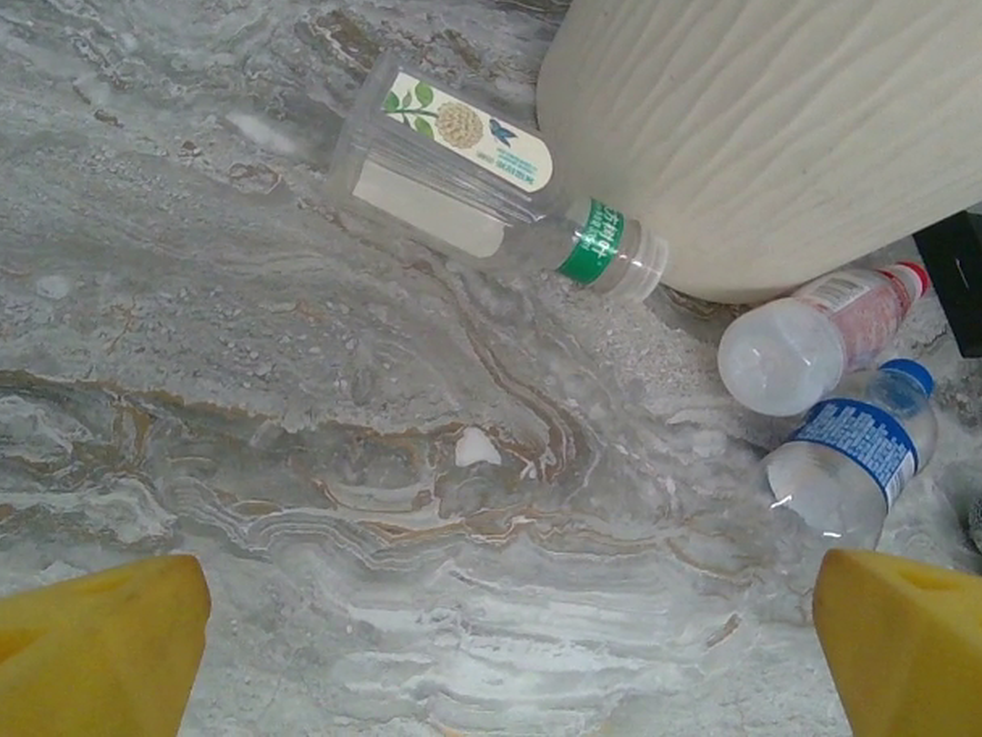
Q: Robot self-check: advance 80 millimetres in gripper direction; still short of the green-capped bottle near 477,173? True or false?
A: true
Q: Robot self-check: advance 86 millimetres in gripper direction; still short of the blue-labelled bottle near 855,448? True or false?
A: true
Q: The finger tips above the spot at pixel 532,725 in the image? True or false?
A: True.
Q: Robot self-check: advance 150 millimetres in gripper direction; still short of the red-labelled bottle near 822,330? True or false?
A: true
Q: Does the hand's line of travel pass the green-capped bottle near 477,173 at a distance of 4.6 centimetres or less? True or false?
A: true
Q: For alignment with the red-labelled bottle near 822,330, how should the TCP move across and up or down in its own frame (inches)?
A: To center the red-labelled bottle near 822,330 on the tool axis, the gripper moves 6.1 inches to the right and 2.1 inches down.
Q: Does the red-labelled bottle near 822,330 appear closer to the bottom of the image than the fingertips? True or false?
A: False.
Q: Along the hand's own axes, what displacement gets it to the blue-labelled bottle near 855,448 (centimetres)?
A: You'd move 16.6 centimetres to the right, 9.9 centimetres down and 18.3 centimetres forward.
